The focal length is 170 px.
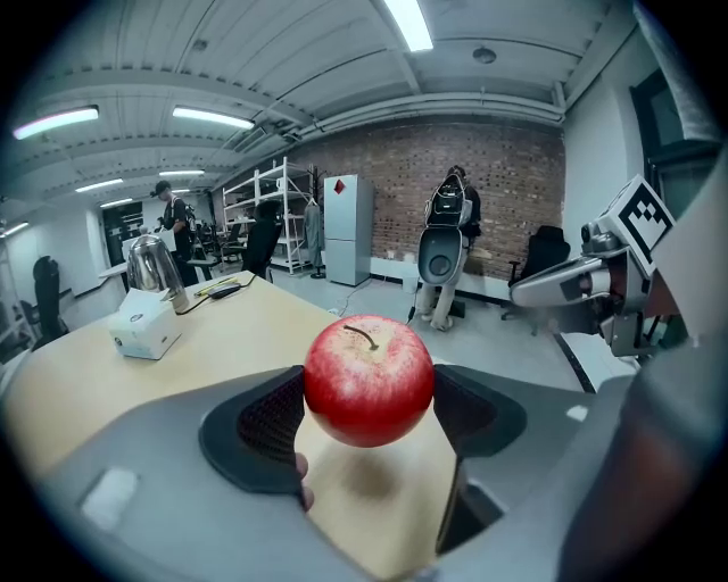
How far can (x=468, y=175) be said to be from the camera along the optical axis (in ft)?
5.766

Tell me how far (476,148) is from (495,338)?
225.9 cm

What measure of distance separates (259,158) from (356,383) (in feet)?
16.349

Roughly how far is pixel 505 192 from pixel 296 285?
121.59 inches

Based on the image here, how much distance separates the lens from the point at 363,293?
7.447 feet

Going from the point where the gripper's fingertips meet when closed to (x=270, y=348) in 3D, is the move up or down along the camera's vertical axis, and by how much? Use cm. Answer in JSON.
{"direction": "down", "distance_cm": 5.0}

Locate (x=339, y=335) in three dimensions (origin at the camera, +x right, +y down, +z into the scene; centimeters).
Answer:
(-1.3, 2.5, 8.3)

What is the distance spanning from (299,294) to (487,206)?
2666mm

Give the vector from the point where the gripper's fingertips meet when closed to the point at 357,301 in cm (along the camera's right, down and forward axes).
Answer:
(-10.5, 13.8, 194.3)

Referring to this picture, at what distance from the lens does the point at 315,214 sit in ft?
7.604

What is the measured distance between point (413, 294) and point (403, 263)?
532mm

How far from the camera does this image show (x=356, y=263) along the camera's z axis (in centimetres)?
230.9

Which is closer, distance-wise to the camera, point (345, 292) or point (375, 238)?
point (345, 292)

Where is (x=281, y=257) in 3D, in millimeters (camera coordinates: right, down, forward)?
(-1696, -575, 3231)

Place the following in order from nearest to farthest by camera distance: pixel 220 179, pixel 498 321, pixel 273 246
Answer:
pixel 273 246 → pixel 498 321 → pixel 220 179

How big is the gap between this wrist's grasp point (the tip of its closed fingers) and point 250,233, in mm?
1147

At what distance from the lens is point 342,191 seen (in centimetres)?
198.8

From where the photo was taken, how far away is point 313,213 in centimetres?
232.4

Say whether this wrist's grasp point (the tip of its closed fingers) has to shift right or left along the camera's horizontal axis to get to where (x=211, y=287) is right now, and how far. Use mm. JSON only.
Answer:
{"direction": "left", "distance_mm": 519}

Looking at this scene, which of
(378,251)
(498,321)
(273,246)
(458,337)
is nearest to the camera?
(273,246)

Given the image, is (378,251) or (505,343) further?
(378,251)

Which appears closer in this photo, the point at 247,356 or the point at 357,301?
the point at 247,356

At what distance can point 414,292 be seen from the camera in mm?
2376

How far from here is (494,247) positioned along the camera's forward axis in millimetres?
1902

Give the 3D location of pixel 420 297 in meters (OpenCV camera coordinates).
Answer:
(0.547, 0.114, 1.674)

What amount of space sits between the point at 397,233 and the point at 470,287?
1.302 meters

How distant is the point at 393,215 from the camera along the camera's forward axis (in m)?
2.378
